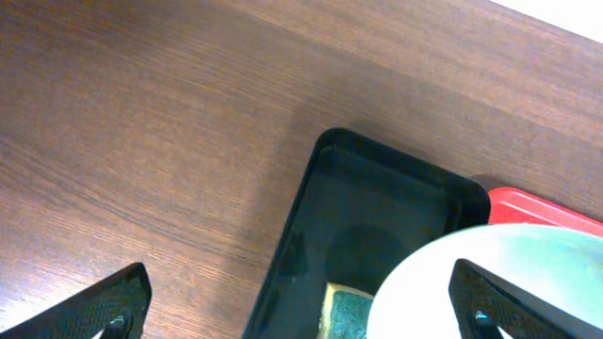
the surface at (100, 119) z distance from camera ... 32.3 cm.
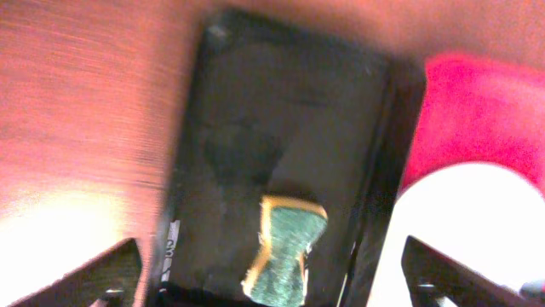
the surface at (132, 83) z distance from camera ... 23.9 cm.
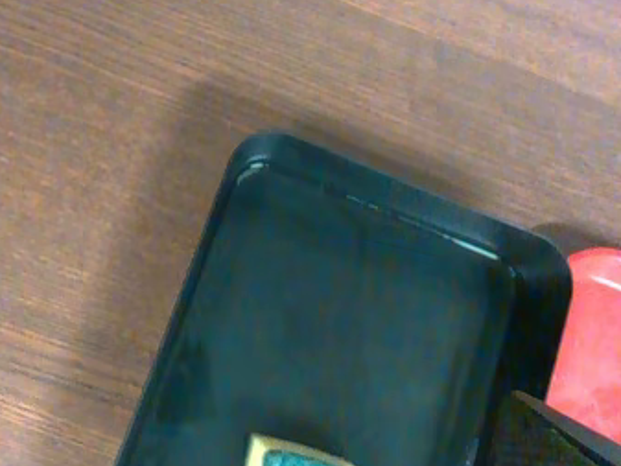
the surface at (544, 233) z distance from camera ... 38.5 cm.
